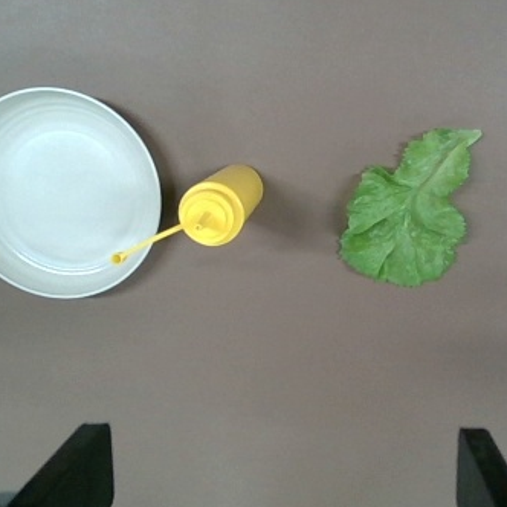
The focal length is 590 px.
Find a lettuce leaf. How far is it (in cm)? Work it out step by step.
Pixel: (402, 238)
Edges: (395, 283), (418, 139)
Span in pixels = √((418 - 395)² + (283 - 139)²) = 146 px
Physical span ≈ 14.0 cm
Distance = focal length · physical span / span in pixels = 590 · 14.0 / 146 = 56.6 cm
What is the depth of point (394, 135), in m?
0.559
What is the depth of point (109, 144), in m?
0.556
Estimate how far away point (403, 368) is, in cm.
60.5
